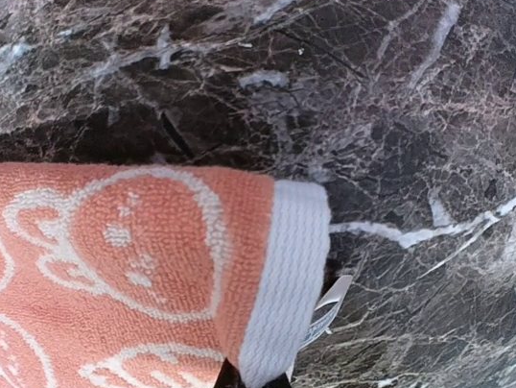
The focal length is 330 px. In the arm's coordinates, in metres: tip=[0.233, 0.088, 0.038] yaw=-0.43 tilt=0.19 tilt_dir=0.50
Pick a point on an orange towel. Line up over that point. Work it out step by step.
Orange towel: at (108, 284)
Going straight down, the gripper lands at: (242, 316)
Offset right in the picture: about -0.042 m
Offset up in the picture: about 0.027 m
Picture right, in the arm's axes = (cos(yaw), sin(yaw)) = (cos(-0.43), sin(-0.43)) = (0.909, -0.417)
Picture up, in the arm's axes = (-sin(yaw), cos(yaw)) = (0.417, 0.909)
Move = offset right * picture right + offset up * picture up = -0.042 * (0.909, -0.417) + 0.027 * (0.417, 0.909) = (-0.027, 0.042) m
Goal = tip + move = (0.233, 0.088) + (-0.027, 0.042) = (0.206, 0.130) m
Length of the move = sqrt((-0.027)^2 + 0.042^2) = 0.050 m
Lined up before moving (within 0.02 m)? 0.050 >= 0.02, so no
